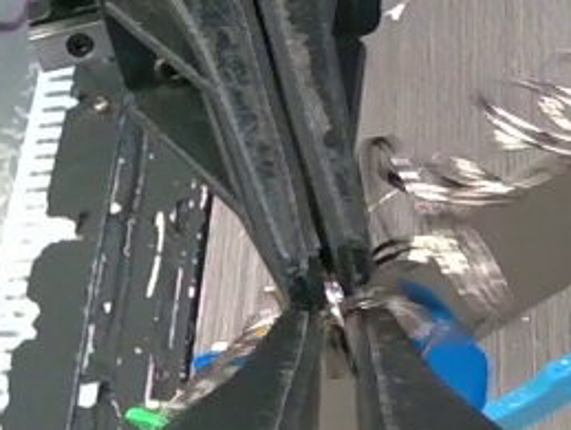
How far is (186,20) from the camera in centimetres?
13.6

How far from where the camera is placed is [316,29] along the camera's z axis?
0.447ft

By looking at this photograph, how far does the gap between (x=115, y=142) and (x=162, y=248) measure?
7.8cm

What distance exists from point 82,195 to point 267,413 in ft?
1.454

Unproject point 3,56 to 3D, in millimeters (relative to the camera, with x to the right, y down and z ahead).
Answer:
(-184, -104, 582)

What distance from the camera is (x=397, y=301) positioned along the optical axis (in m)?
0.142

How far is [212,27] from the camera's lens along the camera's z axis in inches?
5.35

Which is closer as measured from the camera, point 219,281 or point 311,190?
point 311,190

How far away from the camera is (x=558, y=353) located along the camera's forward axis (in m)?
0.402

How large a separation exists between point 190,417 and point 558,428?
0.333 meters

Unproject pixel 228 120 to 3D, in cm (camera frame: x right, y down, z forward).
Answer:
(-0.9, -1.5, 13.7)

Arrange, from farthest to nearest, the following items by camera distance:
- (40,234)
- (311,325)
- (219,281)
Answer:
1. (40,234)
2. (219,281)
3. (311,325)

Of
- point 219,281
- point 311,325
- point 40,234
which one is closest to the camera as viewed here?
point 311,325

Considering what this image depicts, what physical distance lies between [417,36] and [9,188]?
26.1 centimetres

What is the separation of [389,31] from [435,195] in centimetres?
36.1

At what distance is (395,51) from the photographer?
0.492m

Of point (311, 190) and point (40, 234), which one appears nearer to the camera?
point (311, 190)

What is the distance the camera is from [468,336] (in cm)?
14.6

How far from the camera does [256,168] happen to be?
0.445 ft

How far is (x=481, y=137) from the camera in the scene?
1.497 ft

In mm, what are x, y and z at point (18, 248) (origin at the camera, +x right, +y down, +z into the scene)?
(-156, 19, 521)

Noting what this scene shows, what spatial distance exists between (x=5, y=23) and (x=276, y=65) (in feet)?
1.627
